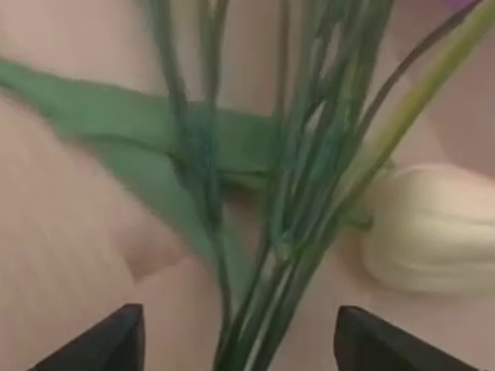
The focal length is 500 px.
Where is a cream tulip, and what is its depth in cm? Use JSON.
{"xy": [464, 225], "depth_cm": 11.7}
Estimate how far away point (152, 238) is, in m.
0.14
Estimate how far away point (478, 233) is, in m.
0.12
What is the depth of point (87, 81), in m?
0.14
